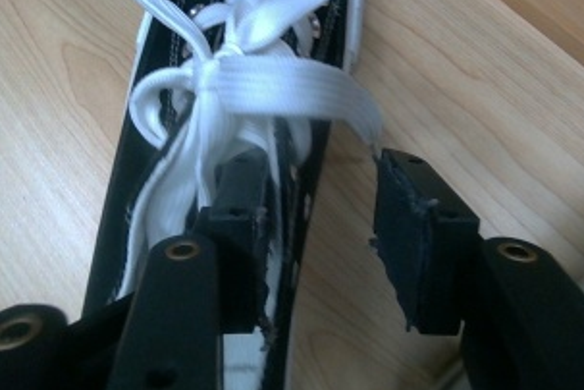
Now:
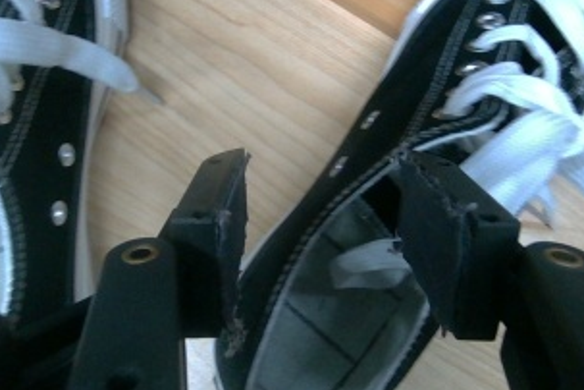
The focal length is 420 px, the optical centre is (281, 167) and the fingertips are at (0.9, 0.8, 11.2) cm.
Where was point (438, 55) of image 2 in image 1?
out of view
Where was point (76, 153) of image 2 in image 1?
[310, 206]
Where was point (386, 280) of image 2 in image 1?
out of view
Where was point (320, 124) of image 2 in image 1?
[557, 214]
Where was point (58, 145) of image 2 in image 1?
[304, 196]
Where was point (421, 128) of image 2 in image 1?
out of view
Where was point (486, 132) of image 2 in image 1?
out of view
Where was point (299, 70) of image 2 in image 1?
[537, 143]
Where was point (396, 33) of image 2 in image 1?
out of view
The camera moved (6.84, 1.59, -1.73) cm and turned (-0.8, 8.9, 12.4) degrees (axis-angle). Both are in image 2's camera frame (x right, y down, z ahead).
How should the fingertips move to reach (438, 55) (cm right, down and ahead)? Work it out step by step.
Same point in image 1: out of view, so can't triangulate
Depth ≈ 15.3 cm
Right of the camera = (x - centre x) · depth / focal length = (438 - 281) · 15.3 / 420 = 5.7 cm
Down from the camera = (y - centre y) · depth / focal length = (55 - 167) · 15.3 / 420 = -4.1 cm
From the fingertips = (right, down, depth) - fingertips = (5.7, -4.1, 15.3) - (0.9, 0.8, 11.2) = (4.8, -4.9, 4.1) cm
Is that point where the fingertips would close? no
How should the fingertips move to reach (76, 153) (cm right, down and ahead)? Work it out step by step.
Same point in image 1: (310, 206)
Lens distortion: small
Without the rotation = (310, 206) rotated by (0.8, -8.9, -12.4) degrees = (252, 200)
Shift in x = 252 - 76 = 176 px
Pixels from centre = 252 - 281 = -29 px
Depth = (focal length · move right - pixels from centre · move ahead) / shift = (420 · 6.84 - (-29) · (-1.73)) / 176 = (2872.8 - 50.17) / 176 = 2822.63 / 176 = 16.0 cm
Right of the camera = (x - centre x) · depth / focal length = (76 - 281) · 16.0 / 420 = -7.8 cm
Down from the camera = (y - centre y) · depth / focal length = (153 - 167) · 16.0 / 420 = -0.5 cm
From the fingertips = (right, down, depth) - fingertips = (-7.8, -0.5, 16.0) - (0.9, 0.8, 11.2) = (-8.7, -1.3, 4.8) cm
Is that point where the fingertips would close? no
